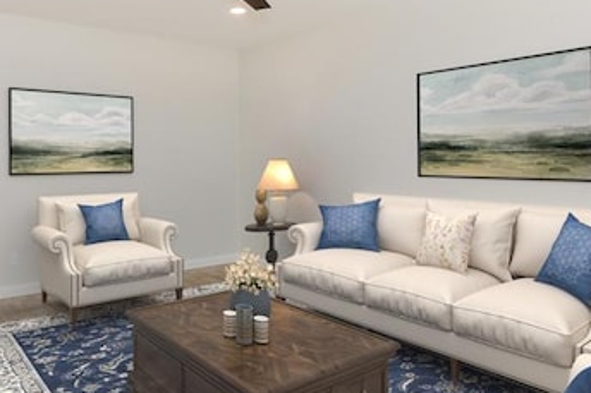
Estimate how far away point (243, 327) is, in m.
2.33
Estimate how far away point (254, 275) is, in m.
2.40
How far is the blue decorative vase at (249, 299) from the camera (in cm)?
242.0
